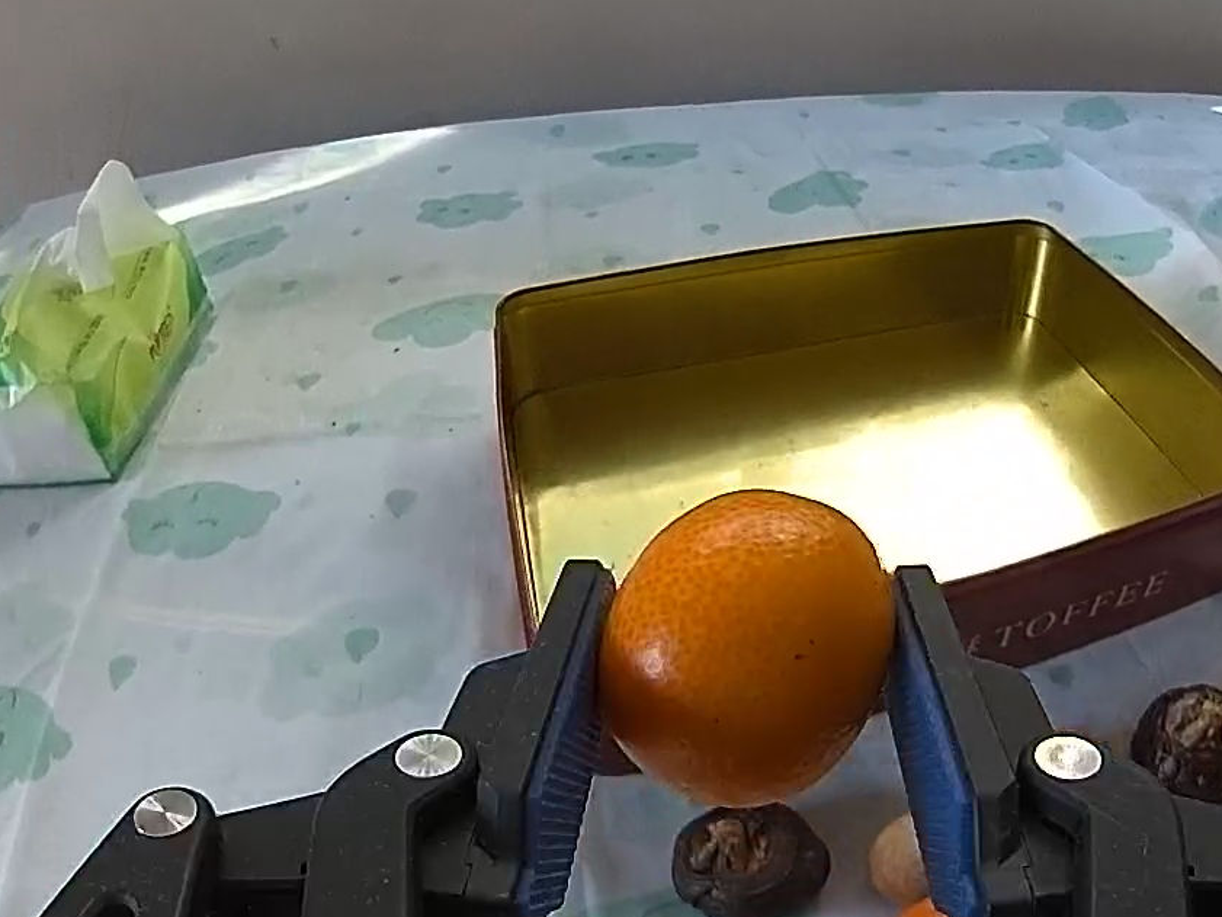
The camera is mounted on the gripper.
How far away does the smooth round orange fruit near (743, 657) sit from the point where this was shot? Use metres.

approx. 0.094 metres

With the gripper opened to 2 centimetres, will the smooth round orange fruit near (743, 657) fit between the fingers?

no

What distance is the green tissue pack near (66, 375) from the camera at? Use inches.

approx. 11.3 inches

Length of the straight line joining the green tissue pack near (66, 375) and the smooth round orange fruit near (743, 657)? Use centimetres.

approx. 33.7 centimetres

